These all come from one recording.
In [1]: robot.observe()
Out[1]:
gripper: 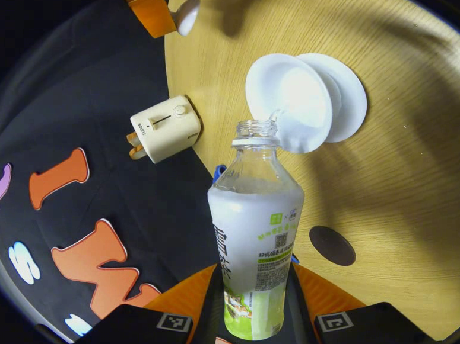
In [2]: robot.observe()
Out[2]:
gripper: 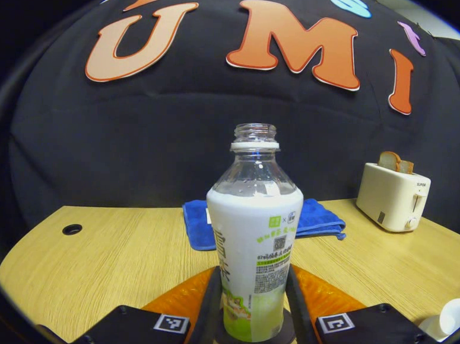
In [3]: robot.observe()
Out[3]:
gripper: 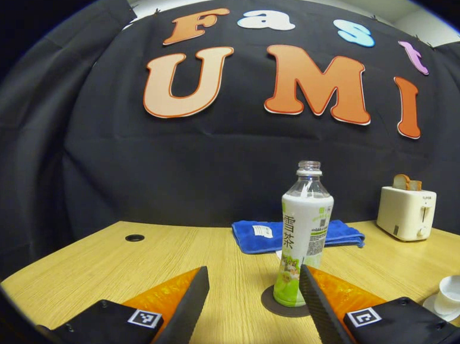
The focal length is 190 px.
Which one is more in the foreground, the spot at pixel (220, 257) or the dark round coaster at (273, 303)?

dark round coaster at (273, 303)

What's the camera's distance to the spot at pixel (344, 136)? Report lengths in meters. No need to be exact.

0.48

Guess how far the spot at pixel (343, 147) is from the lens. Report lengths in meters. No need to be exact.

0.48

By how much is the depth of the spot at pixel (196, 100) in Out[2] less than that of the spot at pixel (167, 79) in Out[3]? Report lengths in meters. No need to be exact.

0.15

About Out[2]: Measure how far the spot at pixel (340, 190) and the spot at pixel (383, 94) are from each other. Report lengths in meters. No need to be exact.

0.36

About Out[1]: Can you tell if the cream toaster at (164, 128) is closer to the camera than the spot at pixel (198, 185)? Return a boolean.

true

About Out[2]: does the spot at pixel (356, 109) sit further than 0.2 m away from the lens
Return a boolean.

true

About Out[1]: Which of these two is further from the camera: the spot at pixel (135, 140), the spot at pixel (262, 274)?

spot at pixel (135, 140)

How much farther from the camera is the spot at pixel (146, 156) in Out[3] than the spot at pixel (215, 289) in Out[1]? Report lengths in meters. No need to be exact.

0.41

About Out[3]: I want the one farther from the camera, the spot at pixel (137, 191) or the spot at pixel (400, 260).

spot at pixel (137, 191)

